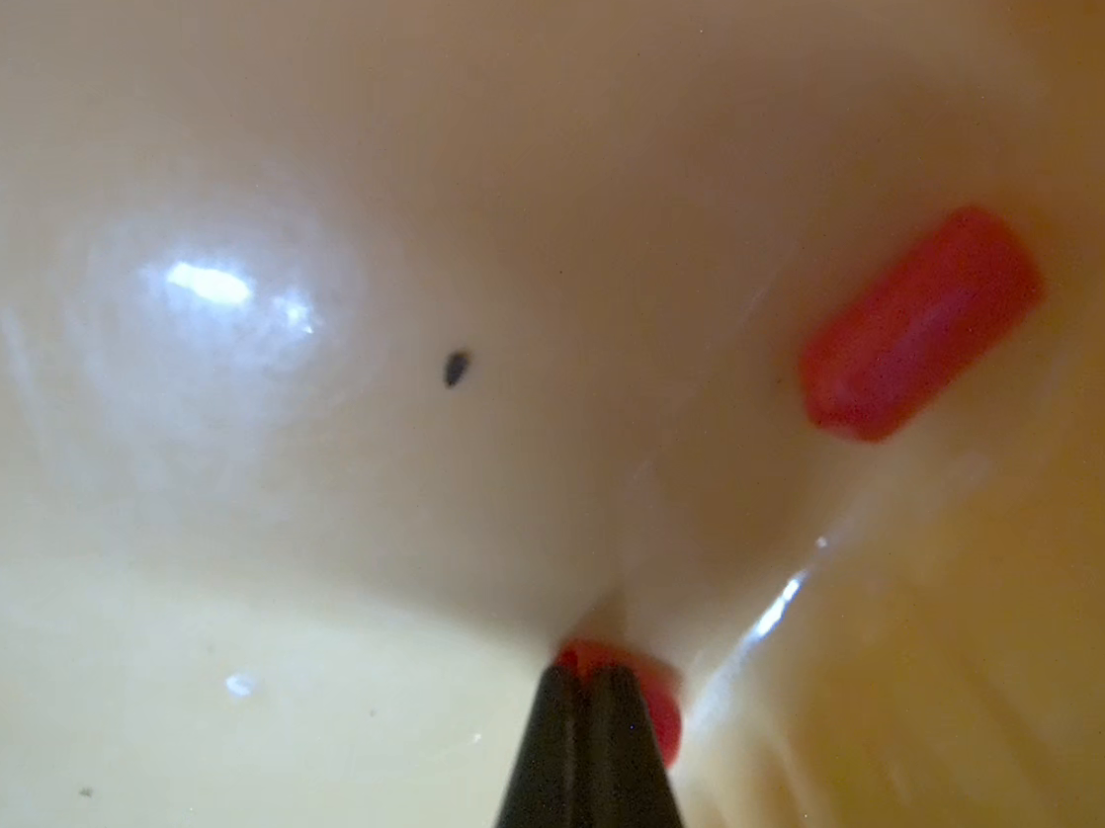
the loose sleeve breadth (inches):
0.6
